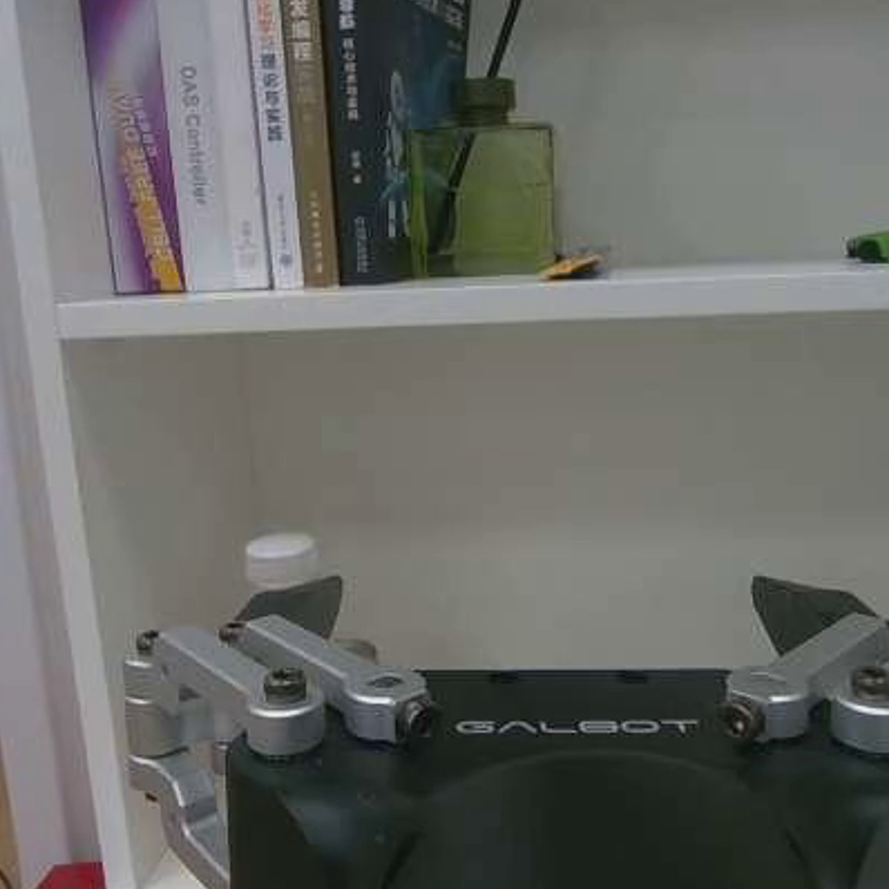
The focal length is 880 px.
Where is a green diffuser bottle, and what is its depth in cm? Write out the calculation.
Location: (483, 168)
Opposite edges: (412, 179), (553, 175)
Size in pixels = sqrt((553 - 412)^2 + (179 - 175)^2) = 141 px
True size: about 8.6 cm
Depth = focal length * true size / size in pixels = 880 * 8.6 / 141 = 53.7 cm
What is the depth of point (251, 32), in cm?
46.7
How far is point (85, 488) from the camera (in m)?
0.472
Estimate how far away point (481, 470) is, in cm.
69.3
